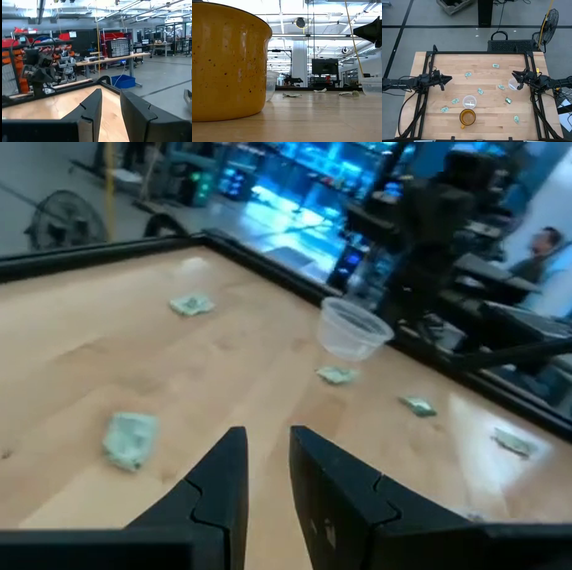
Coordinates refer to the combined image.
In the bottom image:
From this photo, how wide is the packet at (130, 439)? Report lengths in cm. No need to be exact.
My estimate is 3 cm.
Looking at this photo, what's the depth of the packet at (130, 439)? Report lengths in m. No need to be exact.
Looks like 0.28 m.
